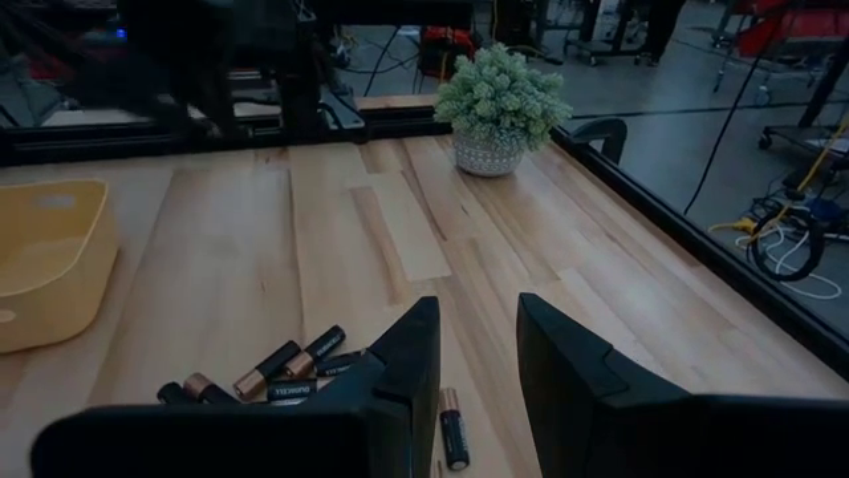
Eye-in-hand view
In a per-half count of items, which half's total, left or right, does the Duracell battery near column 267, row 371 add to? Left.
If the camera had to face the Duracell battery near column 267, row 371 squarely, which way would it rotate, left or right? Left.
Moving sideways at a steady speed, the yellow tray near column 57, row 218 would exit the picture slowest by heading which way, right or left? Right.
